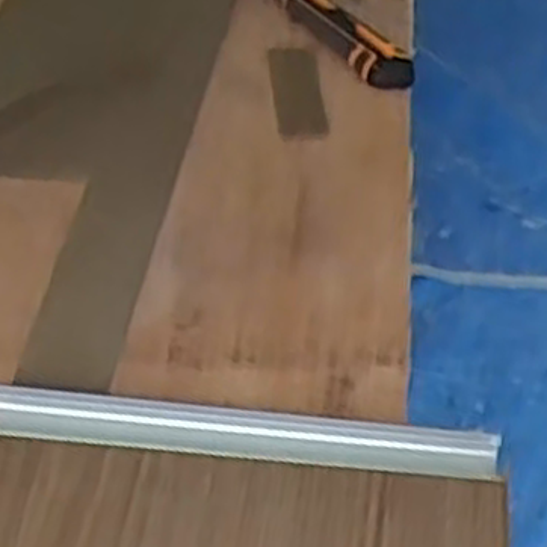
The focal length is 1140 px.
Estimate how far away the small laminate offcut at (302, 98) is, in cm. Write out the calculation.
Endpoints: (288, 47), (305, 139)
Actual size ≈ 7.8 cm
Apparent size = √((305 − 288)² + (139 − 47)²) = 94 px
Depth = focal length × actual size ÷ apparent size = 1140 × 7.8 ÷ 94 = 94.6 cm
